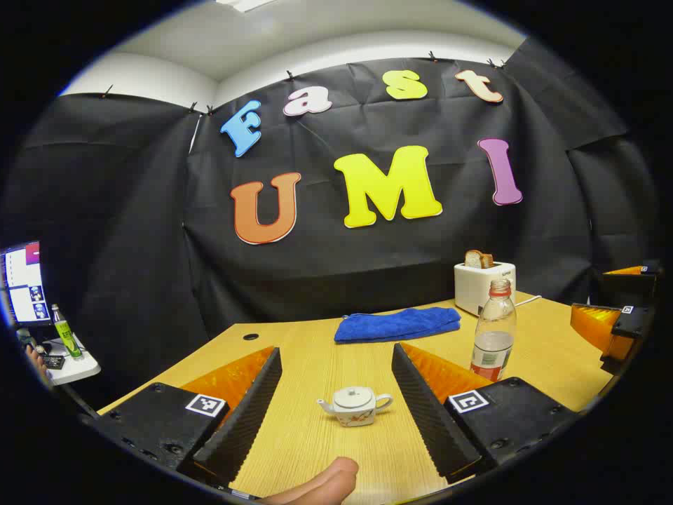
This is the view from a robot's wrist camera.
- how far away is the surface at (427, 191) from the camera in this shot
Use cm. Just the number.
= 68.8
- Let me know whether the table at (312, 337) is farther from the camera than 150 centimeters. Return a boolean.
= false
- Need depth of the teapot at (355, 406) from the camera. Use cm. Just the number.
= 21.2
